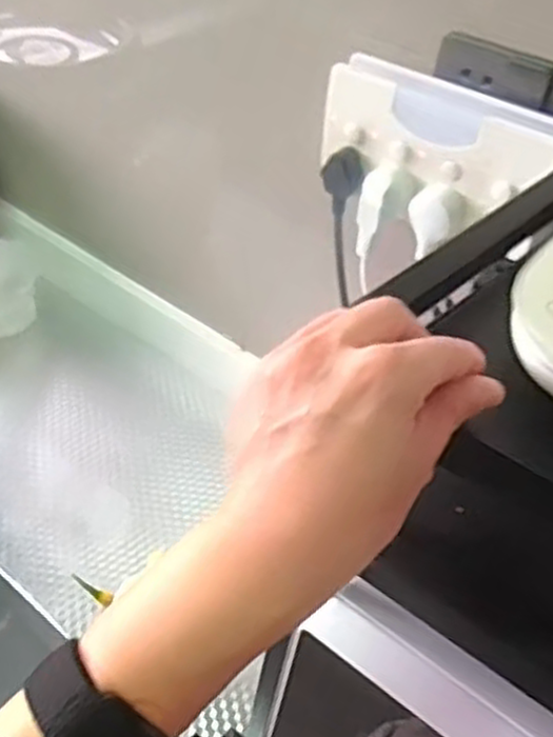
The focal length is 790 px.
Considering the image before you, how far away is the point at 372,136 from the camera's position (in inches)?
25.16

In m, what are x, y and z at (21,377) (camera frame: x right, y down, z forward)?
(-0.300, 0.012, 0.912)

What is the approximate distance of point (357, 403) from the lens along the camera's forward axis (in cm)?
26.4

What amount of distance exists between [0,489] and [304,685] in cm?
80.2

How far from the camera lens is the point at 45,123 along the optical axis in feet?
3.76

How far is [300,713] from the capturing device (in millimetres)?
1354

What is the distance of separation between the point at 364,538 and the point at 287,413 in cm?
5.0

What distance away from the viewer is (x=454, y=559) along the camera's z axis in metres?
0.39

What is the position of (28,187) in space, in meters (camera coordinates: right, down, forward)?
(-0.359, -0.254, 1.160)

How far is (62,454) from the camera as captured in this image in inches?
32.30

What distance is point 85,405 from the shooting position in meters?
0.88

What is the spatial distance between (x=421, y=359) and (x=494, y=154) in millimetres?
354

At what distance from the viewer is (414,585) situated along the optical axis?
1.281 ft

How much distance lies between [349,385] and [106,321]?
2.458 ft

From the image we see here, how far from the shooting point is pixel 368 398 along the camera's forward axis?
0.26 metres

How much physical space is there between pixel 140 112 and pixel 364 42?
662 mm

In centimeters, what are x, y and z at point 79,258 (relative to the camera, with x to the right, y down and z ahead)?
(-24.3, -13.0, 97.9)
